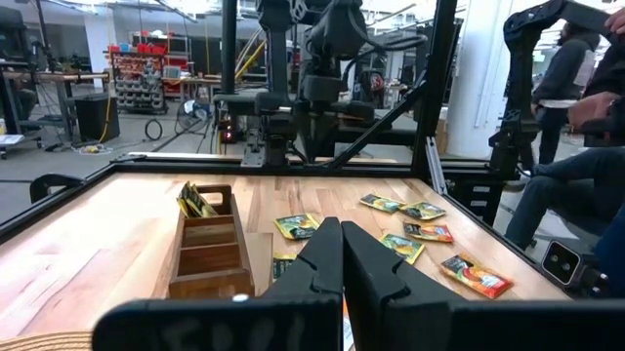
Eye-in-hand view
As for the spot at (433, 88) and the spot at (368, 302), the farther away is the spot at (433, 88).
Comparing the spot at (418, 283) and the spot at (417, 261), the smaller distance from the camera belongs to the spot at (418, 283).
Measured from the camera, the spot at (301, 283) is 6.3 centimetres away.
